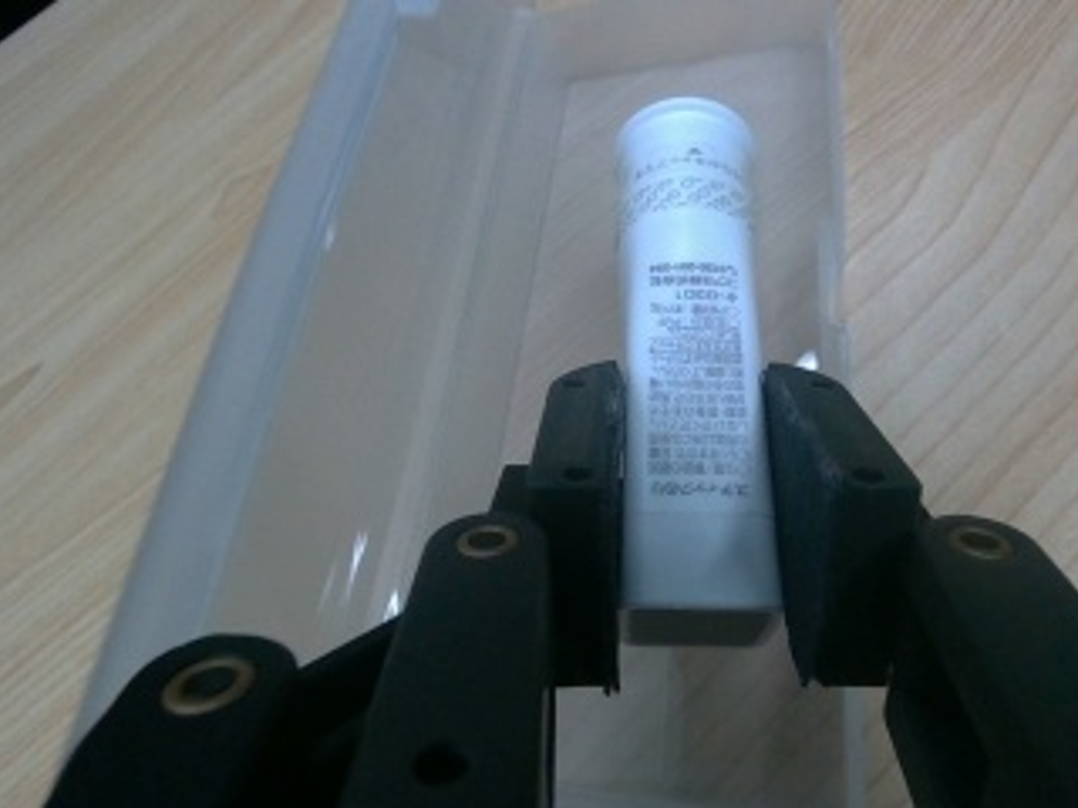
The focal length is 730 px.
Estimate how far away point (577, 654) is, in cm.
8.2
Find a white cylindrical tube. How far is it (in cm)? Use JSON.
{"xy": [699, 550], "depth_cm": 9.0}
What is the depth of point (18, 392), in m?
0.201
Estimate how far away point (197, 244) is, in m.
0.209
